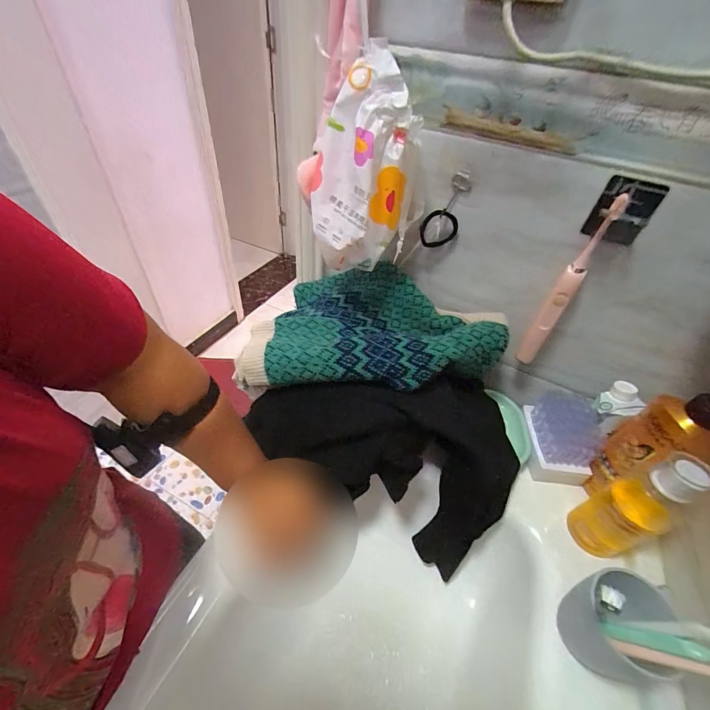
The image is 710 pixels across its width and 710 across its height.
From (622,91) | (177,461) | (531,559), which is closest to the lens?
(622,91)

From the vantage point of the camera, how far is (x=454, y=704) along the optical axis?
1.303ft

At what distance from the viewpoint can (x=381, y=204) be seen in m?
0.432

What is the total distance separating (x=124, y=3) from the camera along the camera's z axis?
0.945 metres

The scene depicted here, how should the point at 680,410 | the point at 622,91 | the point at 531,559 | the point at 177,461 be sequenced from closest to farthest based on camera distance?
1. the point at 622,91
2. the point at 680,410
3. the point at 531,559
4. the point at 177,461

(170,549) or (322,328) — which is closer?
(170,549)

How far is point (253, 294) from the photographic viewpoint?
211.2cm

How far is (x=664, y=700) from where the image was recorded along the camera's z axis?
0.318 m

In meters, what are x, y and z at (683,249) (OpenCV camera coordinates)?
(0.370, -0.119, 0.375)

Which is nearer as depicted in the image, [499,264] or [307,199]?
[307,199]

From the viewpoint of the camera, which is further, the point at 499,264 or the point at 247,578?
the point at 499,264

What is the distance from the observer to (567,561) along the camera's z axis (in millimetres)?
443

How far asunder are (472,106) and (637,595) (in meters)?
0.561

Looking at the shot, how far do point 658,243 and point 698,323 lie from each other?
0.114m

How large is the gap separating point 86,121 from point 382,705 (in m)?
1.499

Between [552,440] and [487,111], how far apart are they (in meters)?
0.440

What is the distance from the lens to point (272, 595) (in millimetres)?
377

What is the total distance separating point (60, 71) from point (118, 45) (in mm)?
212

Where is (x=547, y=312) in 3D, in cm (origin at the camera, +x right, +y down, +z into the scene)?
(25.9, -5.8, 44.8)

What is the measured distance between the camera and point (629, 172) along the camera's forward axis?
0.348 meters

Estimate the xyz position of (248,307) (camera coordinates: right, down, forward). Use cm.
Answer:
(-66.2, -29.5, 207.6)

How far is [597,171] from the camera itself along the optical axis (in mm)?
365

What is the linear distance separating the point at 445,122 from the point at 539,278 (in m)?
0.237
